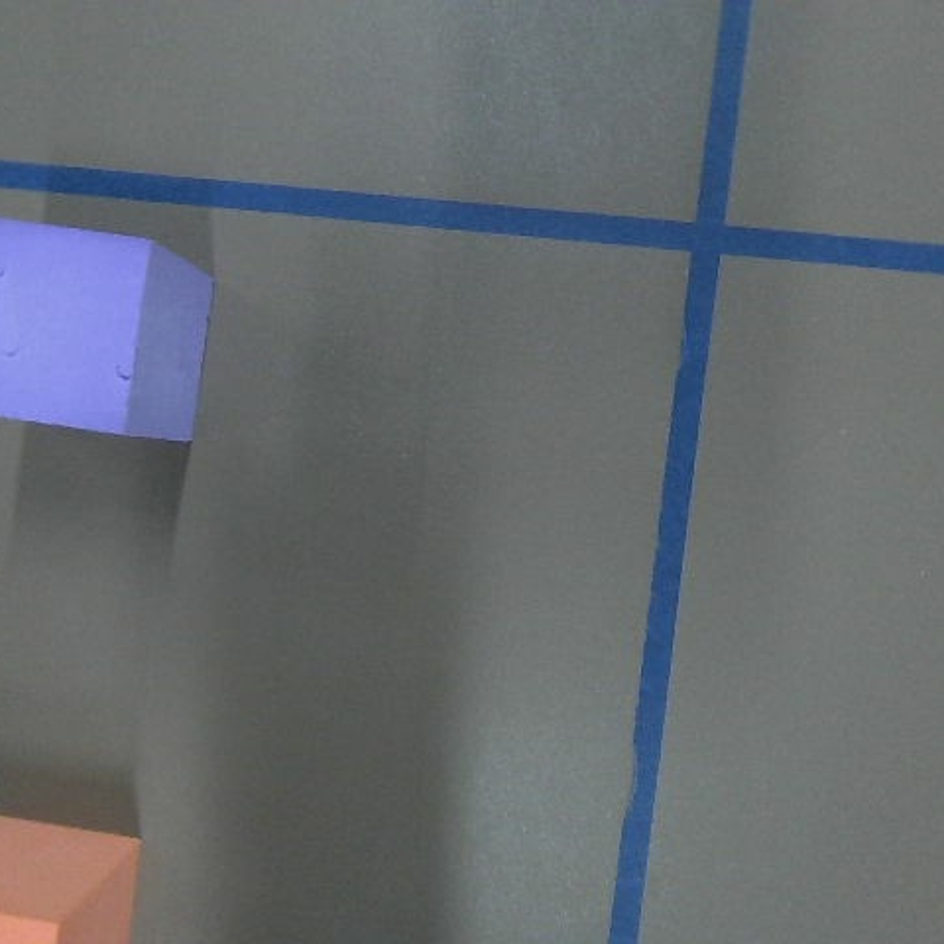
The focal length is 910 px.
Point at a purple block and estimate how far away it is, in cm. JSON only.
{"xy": [77, 325], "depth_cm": 27.2}
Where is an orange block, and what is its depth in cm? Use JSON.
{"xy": [10, 880], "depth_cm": 28.8}
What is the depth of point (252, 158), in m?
0.33
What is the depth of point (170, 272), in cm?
29.1
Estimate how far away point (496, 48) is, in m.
0.33
